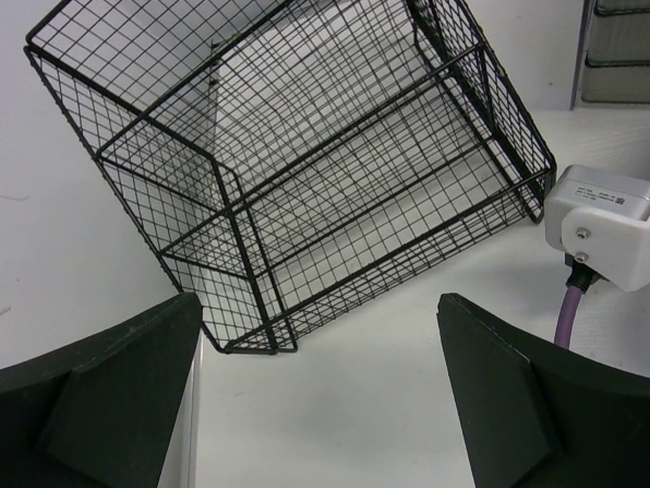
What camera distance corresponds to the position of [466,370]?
0.117 meters

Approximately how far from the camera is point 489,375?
0.099 meters

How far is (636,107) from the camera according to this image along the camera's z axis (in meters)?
0.328

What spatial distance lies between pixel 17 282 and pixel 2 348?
0.204 feet

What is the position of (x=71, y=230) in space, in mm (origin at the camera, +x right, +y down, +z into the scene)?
(-274, -14, 463)

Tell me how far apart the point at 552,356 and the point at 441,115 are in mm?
353

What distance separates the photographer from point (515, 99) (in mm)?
243

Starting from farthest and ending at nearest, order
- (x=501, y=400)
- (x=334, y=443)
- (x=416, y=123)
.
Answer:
(x=416, y=123) > (x=334, y=443) > (x=501, y=400)

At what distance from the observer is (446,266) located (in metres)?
0.366

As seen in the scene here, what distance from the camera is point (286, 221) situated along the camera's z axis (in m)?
0.453

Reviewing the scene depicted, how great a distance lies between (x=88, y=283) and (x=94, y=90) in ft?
0.729

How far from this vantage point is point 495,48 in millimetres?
396

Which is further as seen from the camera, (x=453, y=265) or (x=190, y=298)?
(x=453, y=265)

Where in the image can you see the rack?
[287,151]

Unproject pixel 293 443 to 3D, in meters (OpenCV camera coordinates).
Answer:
(-0.029, 0.185, 0.388)

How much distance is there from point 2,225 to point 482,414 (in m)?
0.460

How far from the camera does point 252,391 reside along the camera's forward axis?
42.2 cm

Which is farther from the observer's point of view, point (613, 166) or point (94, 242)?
point (94, 242)
